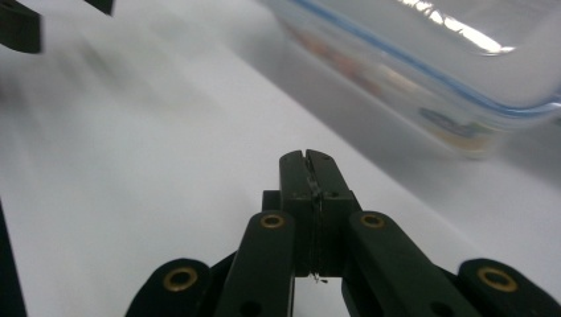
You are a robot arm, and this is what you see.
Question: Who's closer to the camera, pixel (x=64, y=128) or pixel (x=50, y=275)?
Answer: pixel (x=50, y=275)

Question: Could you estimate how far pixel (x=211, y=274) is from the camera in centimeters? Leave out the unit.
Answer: 6.0

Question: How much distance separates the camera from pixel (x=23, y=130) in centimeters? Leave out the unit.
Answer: 23.4

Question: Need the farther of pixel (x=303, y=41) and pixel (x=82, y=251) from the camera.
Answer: pixel (x=303, y=41)

